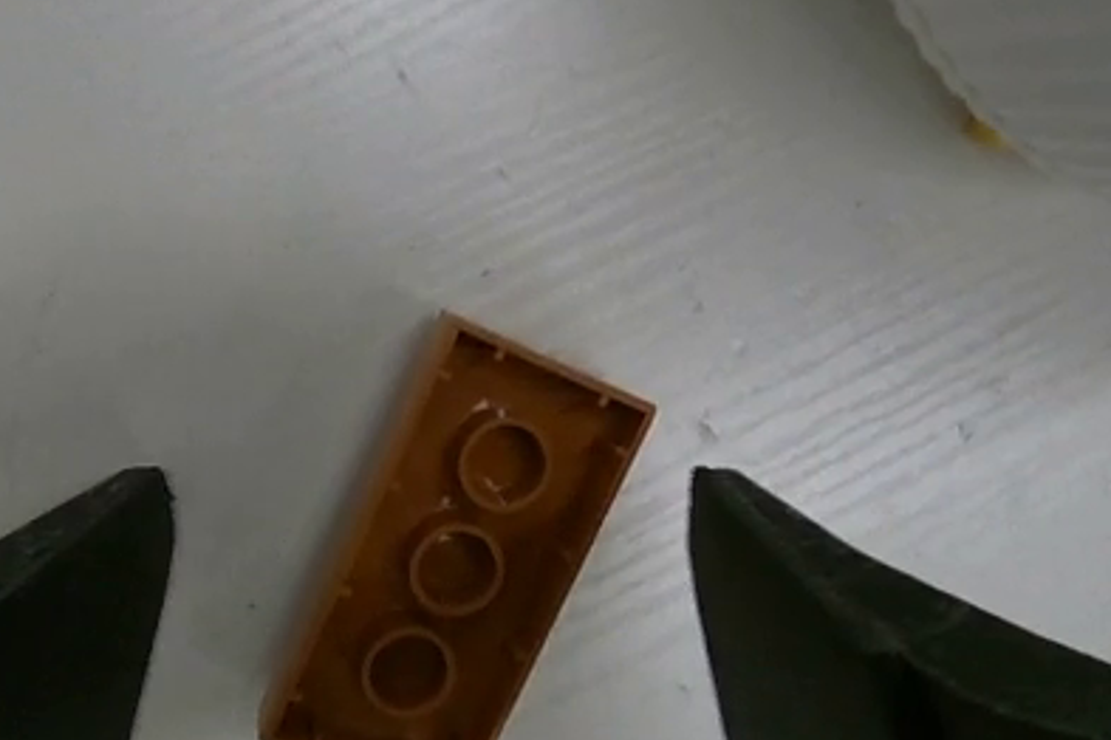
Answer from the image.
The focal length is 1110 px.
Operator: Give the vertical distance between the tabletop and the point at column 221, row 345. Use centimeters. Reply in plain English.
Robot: It's 0.0 cm up.
